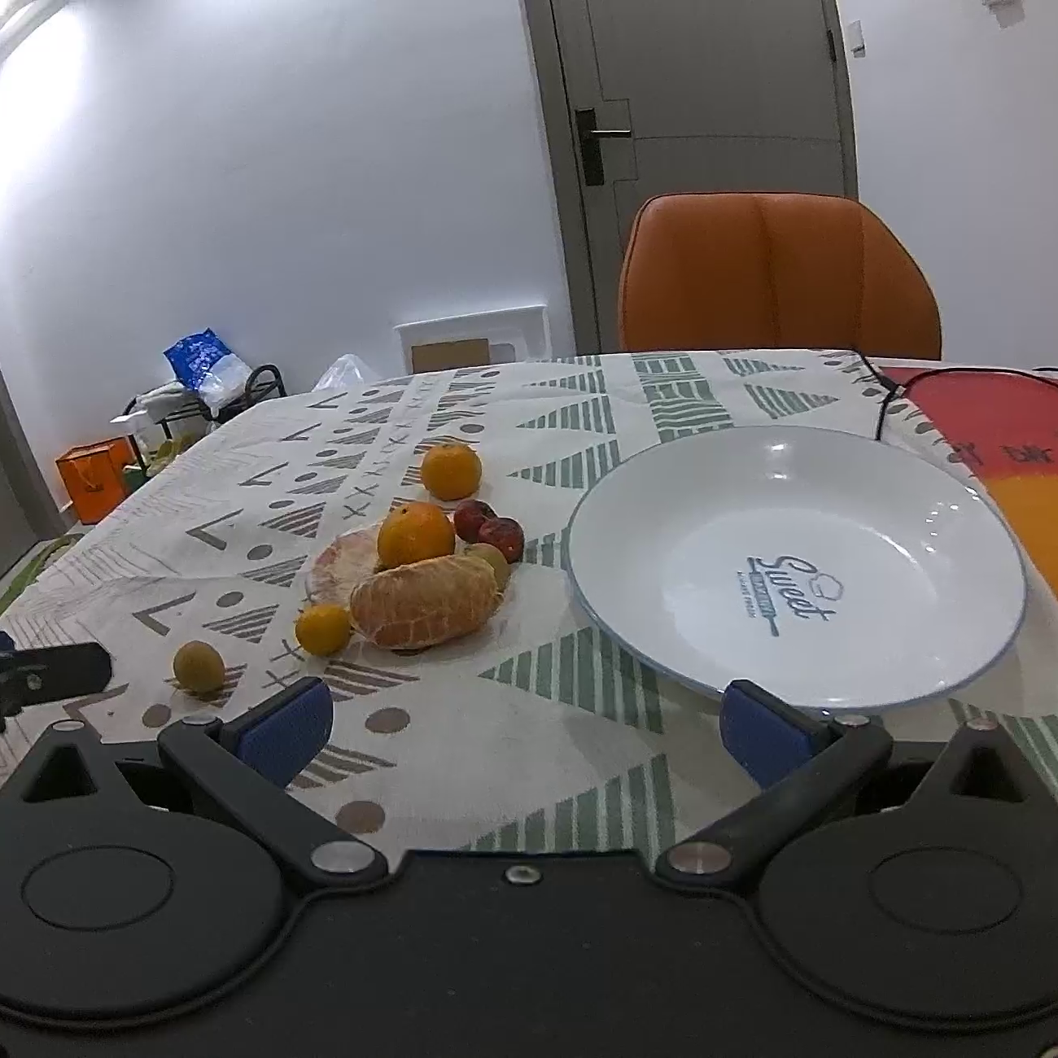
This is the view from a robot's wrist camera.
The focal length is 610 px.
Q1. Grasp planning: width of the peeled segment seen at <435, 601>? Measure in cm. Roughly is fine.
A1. roughly 4cm

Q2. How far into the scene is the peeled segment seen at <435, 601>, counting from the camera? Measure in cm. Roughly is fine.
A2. roughly 26cm

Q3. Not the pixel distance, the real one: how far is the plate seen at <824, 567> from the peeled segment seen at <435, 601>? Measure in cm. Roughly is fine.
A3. roughly 18cm

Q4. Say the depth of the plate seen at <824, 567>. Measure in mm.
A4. roughly 266mm

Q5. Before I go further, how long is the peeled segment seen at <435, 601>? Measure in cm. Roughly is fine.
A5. roughly 7cm

